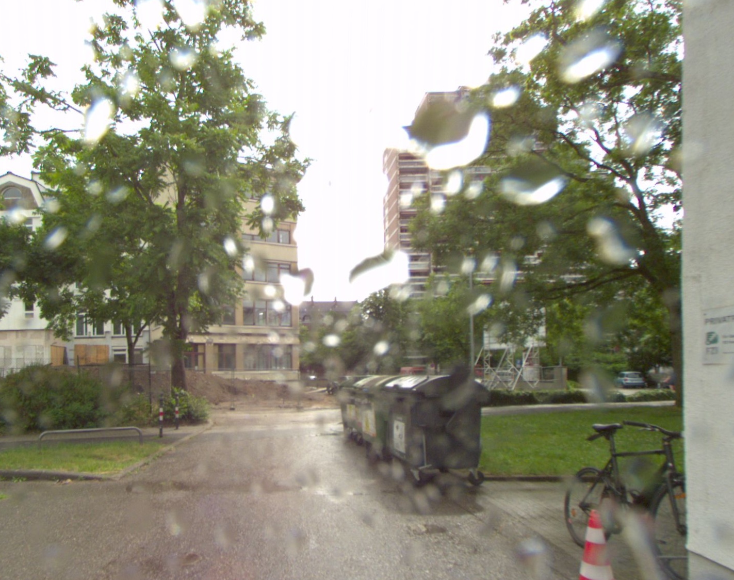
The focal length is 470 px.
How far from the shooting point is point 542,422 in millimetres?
14073

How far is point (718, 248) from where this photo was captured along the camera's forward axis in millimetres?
2795

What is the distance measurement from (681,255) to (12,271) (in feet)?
46.6

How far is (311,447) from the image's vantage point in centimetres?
1022

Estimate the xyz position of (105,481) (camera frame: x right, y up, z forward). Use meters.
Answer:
(-3.84, -2.75, 5.94)

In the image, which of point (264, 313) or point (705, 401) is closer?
point (705, 401)

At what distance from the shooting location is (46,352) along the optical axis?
37.5 metres

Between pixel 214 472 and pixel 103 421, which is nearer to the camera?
pixel 214 472

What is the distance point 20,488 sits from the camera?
17.4ft

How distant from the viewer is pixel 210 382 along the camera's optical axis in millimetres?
28716

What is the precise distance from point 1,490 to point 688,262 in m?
7.56

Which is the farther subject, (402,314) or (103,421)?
(402,314)

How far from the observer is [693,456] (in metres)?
2.77

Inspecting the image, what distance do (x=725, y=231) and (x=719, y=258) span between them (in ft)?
0.42

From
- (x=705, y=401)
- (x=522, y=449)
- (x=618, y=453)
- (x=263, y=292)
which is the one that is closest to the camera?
(x=705, y=401)

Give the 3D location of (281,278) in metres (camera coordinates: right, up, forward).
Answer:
(-9.30, 1.19, 49.20)

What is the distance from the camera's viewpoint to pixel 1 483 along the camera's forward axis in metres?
5.29

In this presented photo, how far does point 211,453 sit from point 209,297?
14.1 feet

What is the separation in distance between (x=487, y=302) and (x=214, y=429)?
11441 millimetres

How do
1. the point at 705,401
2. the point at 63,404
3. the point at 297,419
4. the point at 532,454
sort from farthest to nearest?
the point at 297,419
the point at 63,404
the point at 532,454
the point at 705,401

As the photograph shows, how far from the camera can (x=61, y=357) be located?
130ft

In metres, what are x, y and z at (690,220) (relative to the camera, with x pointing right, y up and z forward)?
(1.61, 0.32, 2.98)

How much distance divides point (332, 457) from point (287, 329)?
3675 cm
